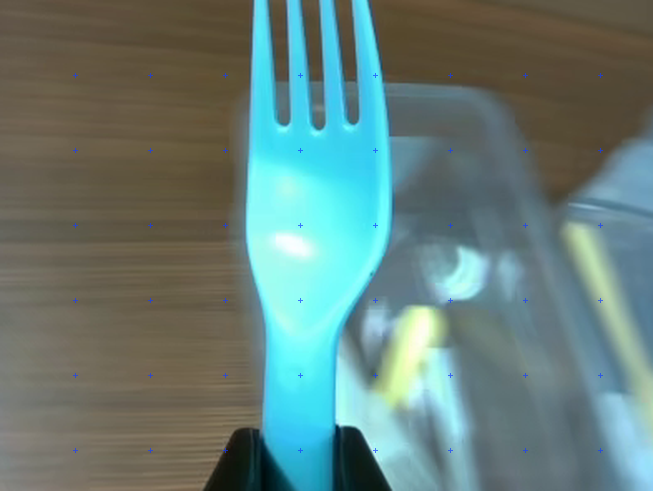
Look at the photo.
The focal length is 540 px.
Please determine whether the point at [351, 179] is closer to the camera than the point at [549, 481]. yes
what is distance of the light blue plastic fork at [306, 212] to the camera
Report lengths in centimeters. From the viewpoint of this photo, the light blue plastic fork at [306, 212] is 10.0 cm away.
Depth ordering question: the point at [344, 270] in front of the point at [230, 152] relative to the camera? yes
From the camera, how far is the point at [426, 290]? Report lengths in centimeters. The camera's distance to the point at [426, 290] comes out to 33.4 cm.
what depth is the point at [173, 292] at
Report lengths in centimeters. Looking through the camera, the point at [173, 292] is about 29.0 cm away.
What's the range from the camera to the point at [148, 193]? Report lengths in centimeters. The point at [148, 193] sits 31.0 cm from the camera.
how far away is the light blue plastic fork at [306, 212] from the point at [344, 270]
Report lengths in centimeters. Taking depth into account, the point at [344, 270] and the light blue plastic fork at [306, 212] are 1.4 cm apart.
